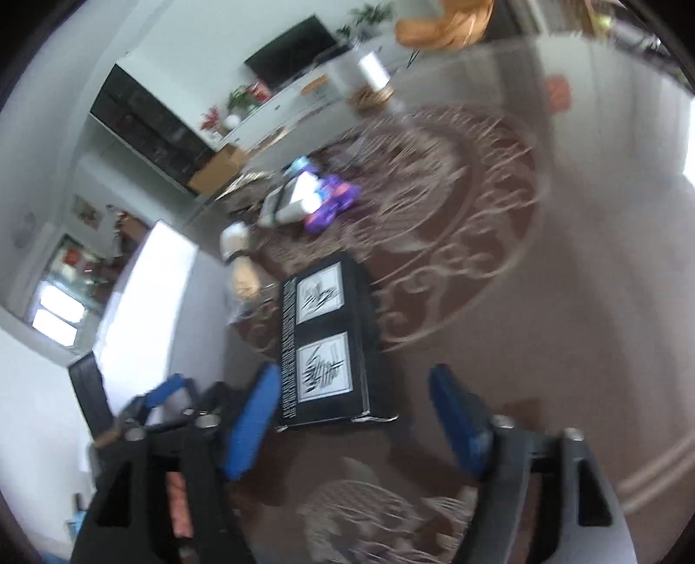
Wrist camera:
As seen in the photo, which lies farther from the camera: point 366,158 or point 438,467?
point 366,158

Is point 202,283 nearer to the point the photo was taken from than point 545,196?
no

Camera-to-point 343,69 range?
30.5 cm

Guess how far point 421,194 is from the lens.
19.3 cm

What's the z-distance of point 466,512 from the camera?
8.6 cm

